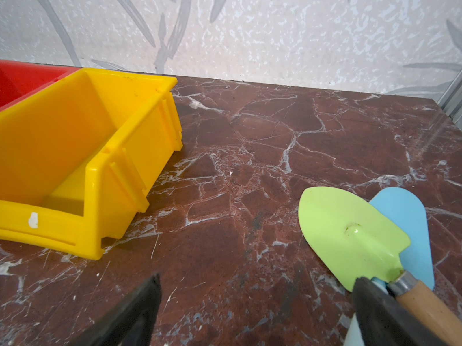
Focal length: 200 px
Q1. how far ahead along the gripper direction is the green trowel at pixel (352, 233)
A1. 0.070 meters.

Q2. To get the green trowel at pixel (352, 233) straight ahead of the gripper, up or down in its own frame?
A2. Down.

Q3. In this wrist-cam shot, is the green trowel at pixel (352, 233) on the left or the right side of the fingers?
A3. Right.

